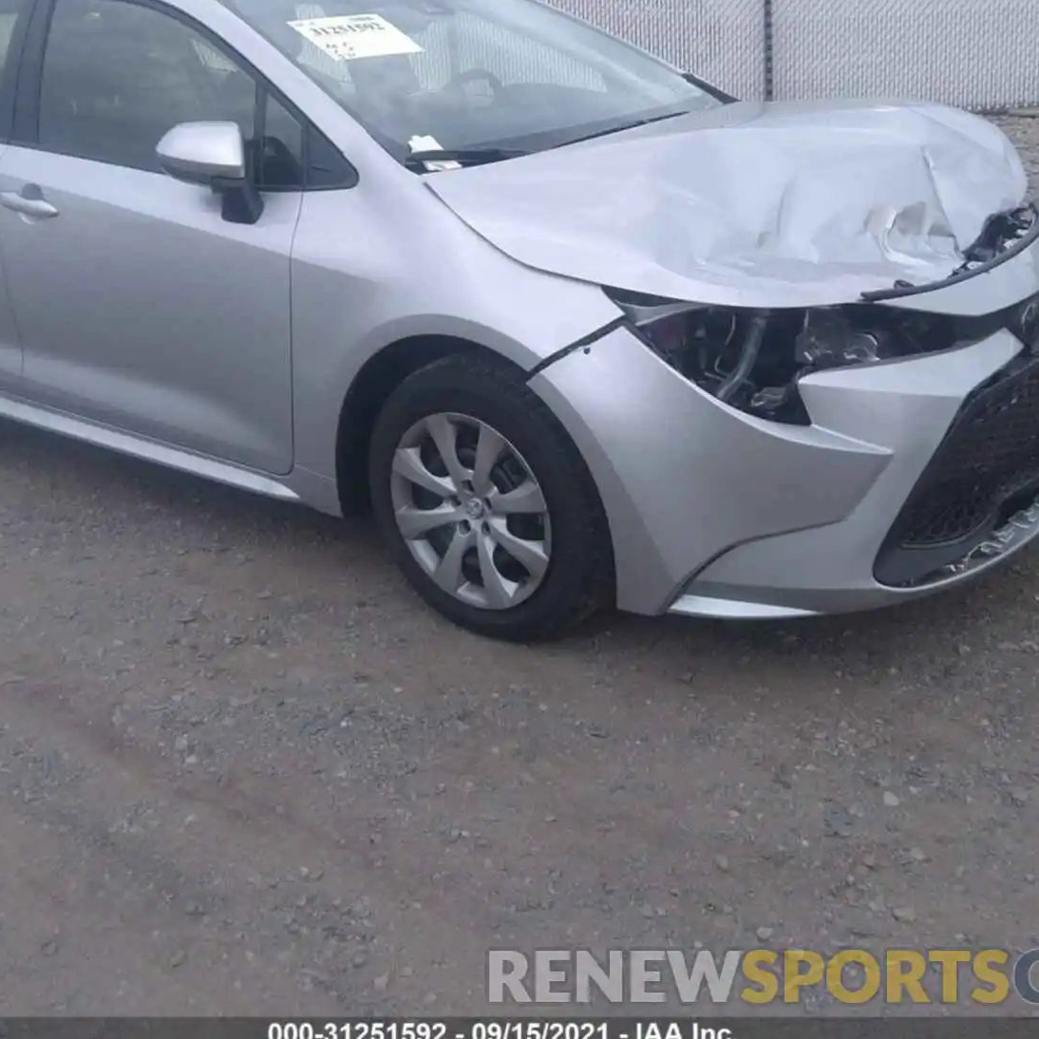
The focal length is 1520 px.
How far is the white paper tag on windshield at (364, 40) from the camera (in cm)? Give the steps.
Edge pixels: (288, 24), (423, 52)
Actual span ≈ 38.9 cm
Apparent span = √((423 − 288)² + (52 − 24)²) = 138 px
Distance = focal length × actual span ÷ apparent span = 1520 × 38.9 ÷ 138 = 428.5 cm
